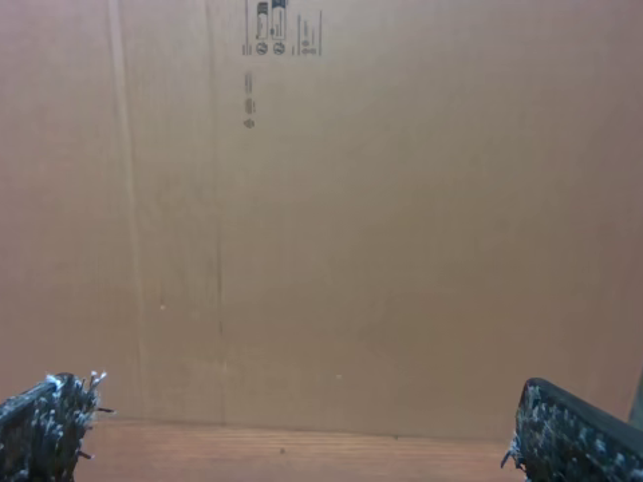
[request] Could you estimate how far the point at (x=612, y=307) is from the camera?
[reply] It's about 671 mm away.
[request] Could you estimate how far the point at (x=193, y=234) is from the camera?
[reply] It's about 672 mm away.
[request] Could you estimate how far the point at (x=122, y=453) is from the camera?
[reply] It's about 695 mm away.
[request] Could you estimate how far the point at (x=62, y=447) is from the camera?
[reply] It's about 83 mm away.
